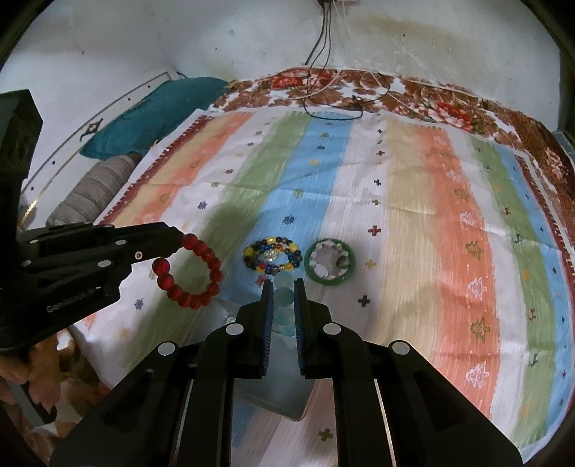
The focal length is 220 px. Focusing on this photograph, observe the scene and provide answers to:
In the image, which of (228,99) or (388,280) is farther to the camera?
(228,99)

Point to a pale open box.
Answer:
(280, 395)

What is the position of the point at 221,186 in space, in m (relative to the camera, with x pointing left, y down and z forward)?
(0.139, -0.102, 0.451)

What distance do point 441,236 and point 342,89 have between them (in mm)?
686

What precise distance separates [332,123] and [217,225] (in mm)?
431

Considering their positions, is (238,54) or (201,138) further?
(238,54)

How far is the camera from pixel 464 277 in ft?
0.818

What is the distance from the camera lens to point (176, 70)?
0.899 m

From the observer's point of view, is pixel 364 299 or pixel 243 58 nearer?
pixel 364 299

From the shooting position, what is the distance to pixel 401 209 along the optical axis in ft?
1.119

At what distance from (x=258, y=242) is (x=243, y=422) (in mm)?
263

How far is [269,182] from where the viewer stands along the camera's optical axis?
43.8 centimetres

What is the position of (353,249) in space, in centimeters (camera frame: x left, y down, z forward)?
(-9.7, 2.2, 31.2)

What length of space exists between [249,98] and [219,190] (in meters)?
0.564

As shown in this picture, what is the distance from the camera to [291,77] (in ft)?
2.594

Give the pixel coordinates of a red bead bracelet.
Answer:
(191, 273)

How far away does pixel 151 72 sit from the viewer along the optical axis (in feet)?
2.575

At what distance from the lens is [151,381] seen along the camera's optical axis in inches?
1.93

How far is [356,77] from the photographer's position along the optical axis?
2.274 ft
